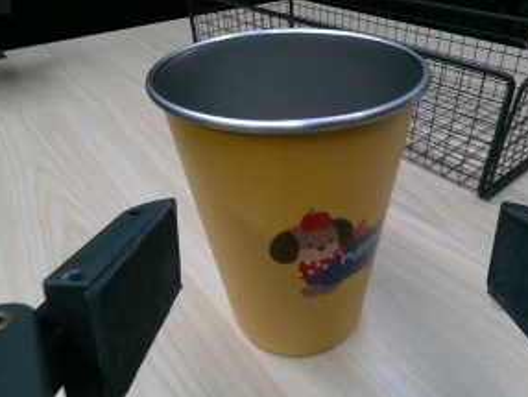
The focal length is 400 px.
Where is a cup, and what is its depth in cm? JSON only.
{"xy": [285, 102], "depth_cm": 17.1}
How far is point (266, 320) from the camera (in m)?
0.151
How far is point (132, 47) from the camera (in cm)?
54.4
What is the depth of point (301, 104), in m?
0.172
